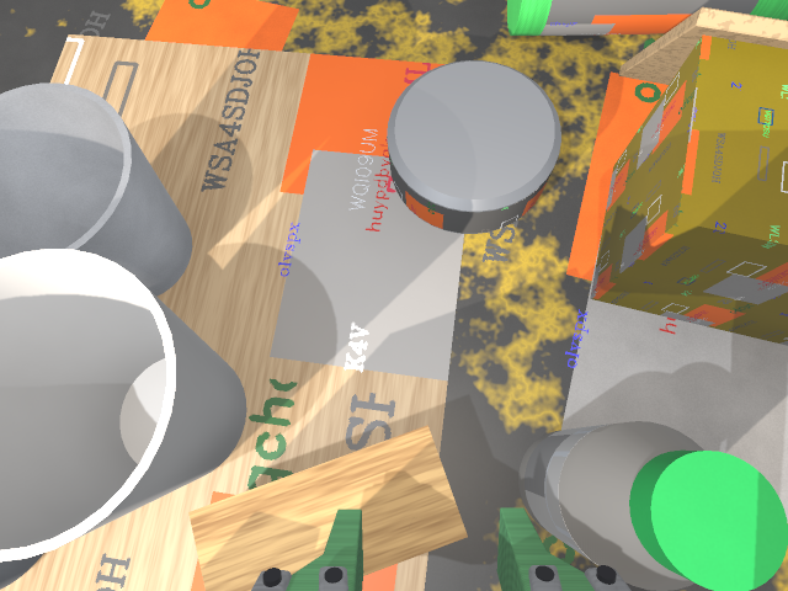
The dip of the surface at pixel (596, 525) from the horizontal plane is 67 deg.
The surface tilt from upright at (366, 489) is 90 deg.
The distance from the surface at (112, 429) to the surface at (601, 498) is 21.5 centimeters.
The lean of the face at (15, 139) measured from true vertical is 9 deg.
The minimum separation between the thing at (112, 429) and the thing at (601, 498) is 12.0 centimeters.
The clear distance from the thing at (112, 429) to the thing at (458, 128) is 11.7 centimeters.
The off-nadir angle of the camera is 17 deg.
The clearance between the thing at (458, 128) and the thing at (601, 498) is 10.3 centimeters.
